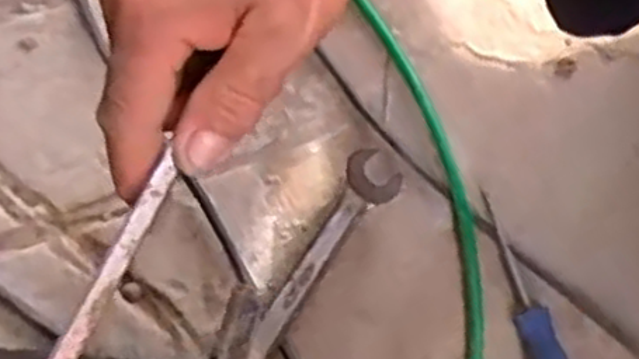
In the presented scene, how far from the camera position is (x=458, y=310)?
22.18 inches

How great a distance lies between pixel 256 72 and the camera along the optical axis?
0.327m

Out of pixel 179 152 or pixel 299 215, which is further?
pixel 299 215

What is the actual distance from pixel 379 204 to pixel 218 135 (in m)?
0.245

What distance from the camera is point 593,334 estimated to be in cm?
54.1

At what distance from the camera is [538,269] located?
0.553 m

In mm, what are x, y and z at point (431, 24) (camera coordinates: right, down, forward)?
(77, -106, 604)

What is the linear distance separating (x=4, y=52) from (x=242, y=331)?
0.313 meters

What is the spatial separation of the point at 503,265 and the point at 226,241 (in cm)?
17.4

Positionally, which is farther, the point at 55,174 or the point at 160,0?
the point at 55,174

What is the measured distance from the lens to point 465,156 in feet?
1.880

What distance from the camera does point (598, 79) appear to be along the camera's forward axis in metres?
0.580

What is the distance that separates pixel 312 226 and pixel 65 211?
152mm

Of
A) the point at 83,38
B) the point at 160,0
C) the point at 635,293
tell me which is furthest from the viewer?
the point at 83,38

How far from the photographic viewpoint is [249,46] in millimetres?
323

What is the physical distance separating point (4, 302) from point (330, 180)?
20.5cm

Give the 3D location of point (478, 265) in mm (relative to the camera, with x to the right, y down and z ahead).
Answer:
(100, 54, 557)

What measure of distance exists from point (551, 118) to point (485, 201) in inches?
2.87

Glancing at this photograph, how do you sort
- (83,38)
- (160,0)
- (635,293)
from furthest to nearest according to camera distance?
1. (83,38)
2. (635,293)
3. (160,0)

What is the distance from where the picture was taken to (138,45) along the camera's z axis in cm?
32.5

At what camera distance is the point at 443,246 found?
57.0 centimetres

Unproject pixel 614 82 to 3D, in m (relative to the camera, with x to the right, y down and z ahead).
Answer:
(0.199, -0.066, 0.580)

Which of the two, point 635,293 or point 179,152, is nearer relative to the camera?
point 179,152
